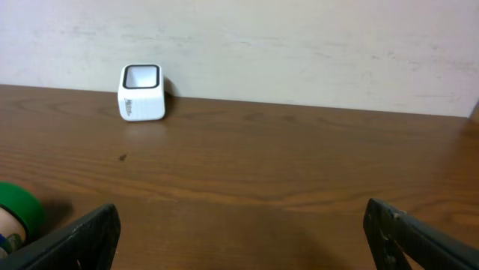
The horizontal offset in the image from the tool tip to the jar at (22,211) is 21 cm left.
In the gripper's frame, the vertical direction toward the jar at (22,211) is down.
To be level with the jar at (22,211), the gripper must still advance 11 cm.
